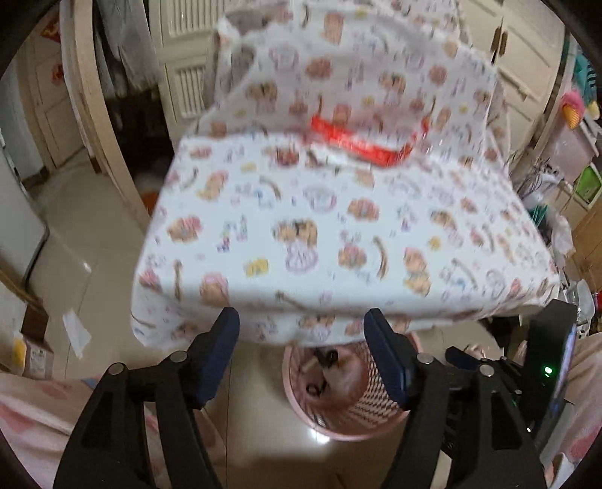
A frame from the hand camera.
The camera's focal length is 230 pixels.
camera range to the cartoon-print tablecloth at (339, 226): 20.2 cm
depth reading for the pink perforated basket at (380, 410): 33.2 cm
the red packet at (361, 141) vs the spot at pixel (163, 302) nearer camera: the spot at pixel (163, 302)
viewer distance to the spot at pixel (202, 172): 23.5 cm
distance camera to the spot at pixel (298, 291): 16.4 cm
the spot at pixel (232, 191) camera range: 21.9 cm
